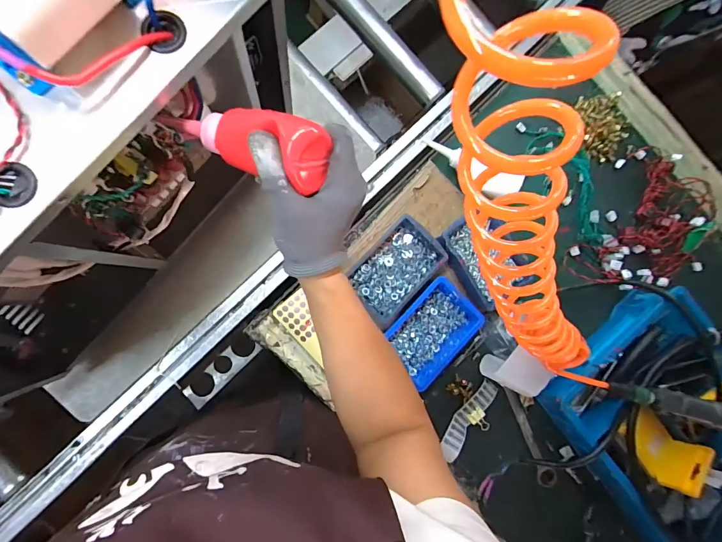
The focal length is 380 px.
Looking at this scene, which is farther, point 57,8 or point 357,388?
point 357,388

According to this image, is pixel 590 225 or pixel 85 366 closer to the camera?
pixel 85 366

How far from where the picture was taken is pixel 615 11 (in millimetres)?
807

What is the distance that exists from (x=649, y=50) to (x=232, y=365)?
1.064 meters

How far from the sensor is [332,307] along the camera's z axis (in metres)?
0.319

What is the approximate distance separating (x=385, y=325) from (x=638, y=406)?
402 millimetres

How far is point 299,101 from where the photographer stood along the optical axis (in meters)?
0.617

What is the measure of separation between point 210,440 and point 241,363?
22.3 centimetres

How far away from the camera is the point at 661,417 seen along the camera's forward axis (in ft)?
2.023

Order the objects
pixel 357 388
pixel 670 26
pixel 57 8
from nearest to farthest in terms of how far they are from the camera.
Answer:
pixel 57 8 → pixel 357 388 → pixel 670 26

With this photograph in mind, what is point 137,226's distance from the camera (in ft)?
1.471

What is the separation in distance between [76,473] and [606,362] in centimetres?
79.6

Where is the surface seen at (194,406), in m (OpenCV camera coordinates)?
(-0.271, 0.220, 0.610)

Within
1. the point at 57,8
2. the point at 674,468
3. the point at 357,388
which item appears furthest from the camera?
the point at 674,468

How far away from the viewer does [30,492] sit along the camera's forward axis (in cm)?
53.6

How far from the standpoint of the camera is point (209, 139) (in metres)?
0.283

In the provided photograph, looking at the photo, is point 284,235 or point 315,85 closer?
point 284,235

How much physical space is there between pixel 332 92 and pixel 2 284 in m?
0.497

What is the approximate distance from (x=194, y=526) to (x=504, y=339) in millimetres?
483

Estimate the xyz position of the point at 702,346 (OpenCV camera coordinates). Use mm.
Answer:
(521, 115, 573)

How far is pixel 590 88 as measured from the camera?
2.163ft

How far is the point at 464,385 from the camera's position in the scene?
0.603m

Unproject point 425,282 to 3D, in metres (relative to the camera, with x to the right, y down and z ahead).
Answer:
(0.094, 0.017, 0.551)
